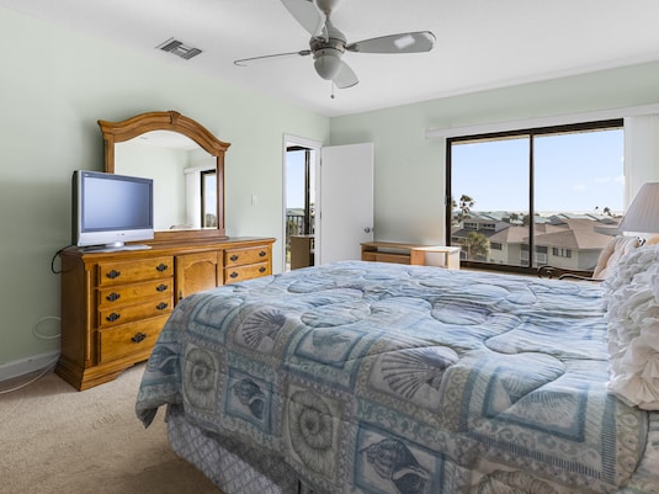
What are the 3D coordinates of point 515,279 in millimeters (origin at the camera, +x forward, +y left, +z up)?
(2198, -1019, -175)

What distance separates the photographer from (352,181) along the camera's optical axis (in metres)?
5.30

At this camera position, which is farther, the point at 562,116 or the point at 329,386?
the point at 562,116

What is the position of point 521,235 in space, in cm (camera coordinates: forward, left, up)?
(449, -215, 13)

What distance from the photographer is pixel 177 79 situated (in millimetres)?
3624

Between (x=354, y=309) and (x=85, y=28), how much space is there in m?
2.97

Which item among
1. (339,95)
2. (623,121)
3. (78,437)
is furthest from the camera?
(339,95)

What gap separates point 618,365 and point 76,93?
11.6ft

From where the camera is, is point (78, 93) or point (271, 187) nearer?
point (78, 93)

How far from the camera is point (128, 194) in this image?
300 centimetres

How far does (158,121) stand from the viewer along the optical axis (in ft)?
11.0

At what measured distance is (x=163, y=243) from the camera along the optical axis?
339 centimetres

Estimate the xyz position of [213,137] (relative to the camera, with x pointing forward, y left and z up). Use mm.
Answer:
(3800, 1123, 1063)

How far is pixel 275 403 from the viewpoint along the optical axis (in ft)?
4.24

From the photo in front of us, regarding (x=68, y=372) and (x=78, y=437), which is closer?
(x=78, y=437)

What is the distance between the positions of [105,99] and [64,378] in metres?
2.12

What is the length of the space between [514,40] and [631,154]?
1.61 meters

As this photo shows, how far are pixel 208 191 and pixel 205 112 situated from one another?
793 millimetres

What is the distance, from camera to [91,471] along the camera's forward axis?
67.9 inches

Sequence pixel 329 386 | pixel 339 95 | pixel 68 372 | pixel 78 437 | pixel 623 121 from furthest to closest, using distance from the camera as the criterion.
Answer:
1. pixel 339 95
2. pixel 623 121
3. pixel 68 372
4. pixel 78 437
5. pixel 329 386

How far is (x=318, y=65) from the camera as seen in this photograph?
99.8 inches

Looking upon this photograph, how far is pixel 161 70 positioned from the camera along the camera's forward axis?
349cm

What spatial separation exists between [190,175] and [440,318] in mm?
2967
